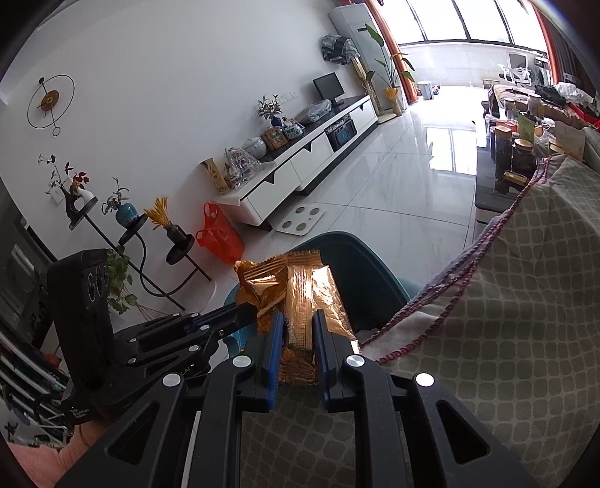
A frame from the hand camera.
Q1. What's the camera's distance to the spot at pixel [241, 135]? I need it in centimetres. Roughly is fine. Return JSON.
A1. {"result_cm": 149}

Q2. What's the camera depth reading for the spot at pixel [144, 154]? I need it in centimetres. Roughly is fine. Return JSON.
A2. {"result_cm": 109}

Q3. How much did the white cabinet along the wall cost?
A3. I can't tell the cabinet's price from a photo.

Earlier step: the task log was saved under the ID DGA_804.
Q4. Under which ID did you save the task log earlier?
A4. DGA_804

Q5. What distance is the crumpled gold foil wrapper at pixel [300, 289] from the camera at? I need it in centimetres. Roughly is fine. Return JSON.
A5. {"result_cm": 14}

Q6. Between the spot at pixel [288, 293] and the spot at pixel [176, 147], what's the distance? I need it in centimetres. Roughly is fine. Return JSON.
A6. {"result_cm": 152}

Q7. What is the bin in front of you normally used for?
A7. It is normally used for collecting trash.

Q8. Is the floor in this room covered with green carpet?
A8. No, it's shiny pale tile.

